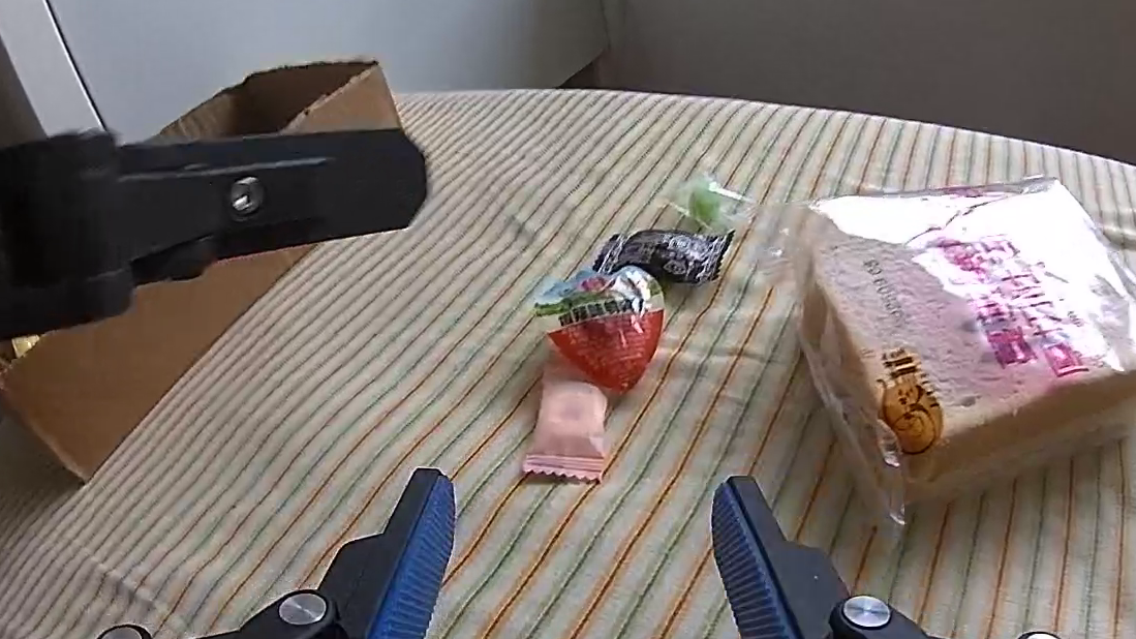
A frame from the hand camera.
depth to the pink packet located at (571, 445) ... 17.9cm.
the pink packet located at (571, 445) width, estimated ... 2.0cm.
